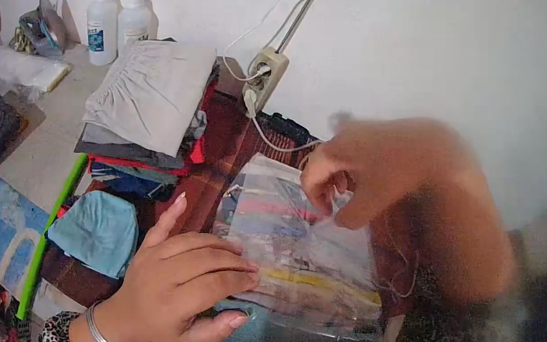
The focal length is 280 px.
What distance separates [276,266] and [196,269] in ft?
0.26

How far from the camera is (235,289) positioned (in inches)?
7.24

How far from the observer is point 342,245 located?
27.6cm

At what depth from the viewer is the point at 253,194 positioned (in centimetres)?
27.3

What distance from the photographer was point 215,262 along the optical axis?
188 millimetres

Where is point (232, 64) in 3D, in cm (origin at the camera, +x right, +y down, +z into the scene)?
(-9.8, -26.6, 64.6)

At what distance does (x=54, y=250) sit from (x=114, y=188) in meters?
0.17

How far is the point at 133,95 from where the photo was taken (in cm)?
37.7

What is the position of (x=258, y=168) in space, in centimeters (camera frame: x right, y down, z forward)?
(-1.7, -0.3, 30.2)

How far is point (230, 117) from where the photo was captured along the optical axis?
0.68m

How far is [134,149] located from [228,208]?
0.22 meters

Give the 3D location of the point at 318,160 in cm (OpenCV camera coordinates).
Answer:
(3.6, -0.9, 22.0)

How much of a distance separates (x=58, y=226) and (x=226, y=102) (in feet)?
1.64

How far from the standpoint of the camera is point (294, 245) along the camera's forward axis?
0.25m

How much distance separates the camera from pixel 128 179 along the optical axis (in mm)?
441

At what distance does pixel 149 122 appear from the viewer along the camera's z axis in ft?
1.25

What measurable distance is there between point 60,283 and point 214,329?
1.254 feet
